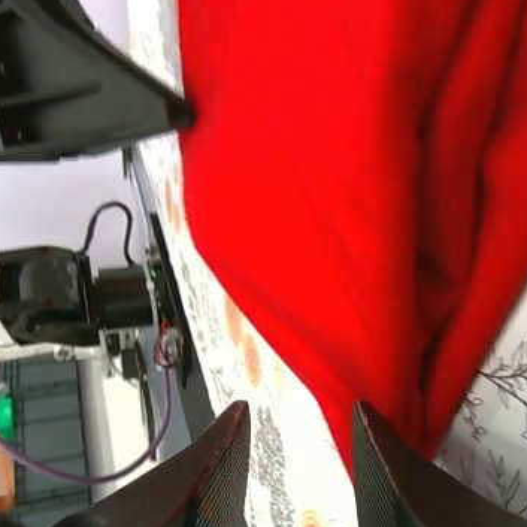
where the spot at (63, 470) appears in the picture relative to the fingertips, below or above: Below
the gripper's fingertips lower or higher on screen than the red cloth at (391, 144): Lower
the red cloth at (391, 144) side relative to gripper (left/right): Right
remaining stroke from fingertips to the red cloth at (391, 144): 0.6 in
